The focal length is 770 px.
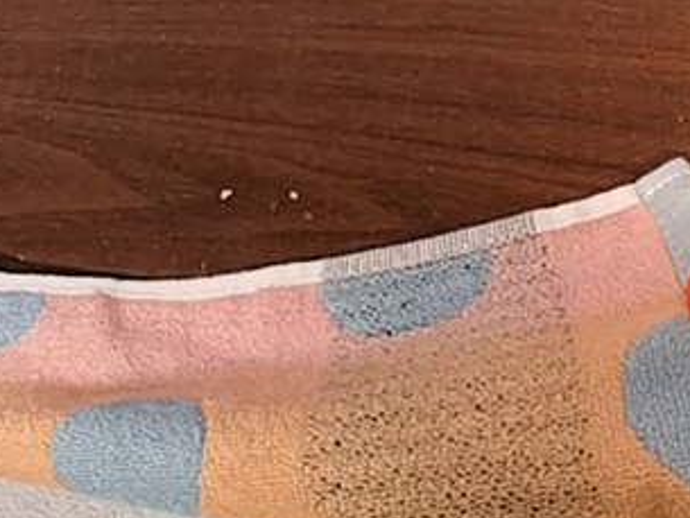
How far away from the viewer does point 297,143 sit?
0.222 metres

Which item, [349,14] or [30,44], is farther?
[30,44]

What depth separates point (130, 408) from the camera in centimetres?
20.4

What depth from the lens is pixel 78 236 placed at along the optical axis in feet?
0.778

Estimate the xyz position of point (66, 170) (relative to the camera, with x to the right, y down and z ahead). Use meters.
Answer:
(-0.093, -0.029, 0.245)

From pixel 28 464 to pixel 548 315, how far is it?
154mm

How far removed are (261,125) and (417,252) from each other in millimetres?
63

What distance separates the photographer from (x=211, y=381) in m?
0.204

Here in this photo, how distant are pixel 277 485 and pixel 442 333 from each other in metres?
0.058

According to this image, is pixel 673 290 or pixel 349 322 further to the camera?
pixel 349 322

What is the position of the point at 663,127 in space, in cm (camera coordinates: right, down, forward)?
(8.6, -3.4, 19.3)

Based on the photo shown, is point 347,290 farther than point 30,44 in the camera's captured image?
No

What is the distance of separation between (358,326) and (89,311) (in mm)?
82

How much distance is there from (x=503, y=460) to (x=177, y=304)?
10.1 cm

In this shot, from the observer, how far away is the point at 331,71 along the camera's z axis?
225 millimetres

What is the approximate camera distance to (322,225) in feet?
0.702

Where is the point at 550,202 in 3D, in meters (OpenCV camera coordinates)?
(0.054, -0.014, 0.197)

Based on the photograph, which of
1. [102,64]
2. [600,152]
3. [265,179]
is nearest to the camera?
[600,152]

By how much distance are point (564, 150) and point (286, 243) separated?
8.1 centimetres

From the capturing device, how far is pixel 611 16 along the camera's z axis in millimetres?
203

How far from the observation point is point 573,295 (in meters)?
0.187

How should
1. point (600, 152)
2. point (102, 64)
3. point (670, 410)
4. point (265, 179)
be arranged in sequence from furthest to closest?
point (102, 64) → point (265, 179) → point (600, 152) → point (670, 410)

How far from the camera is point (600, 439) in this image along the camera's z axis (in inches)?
6.84
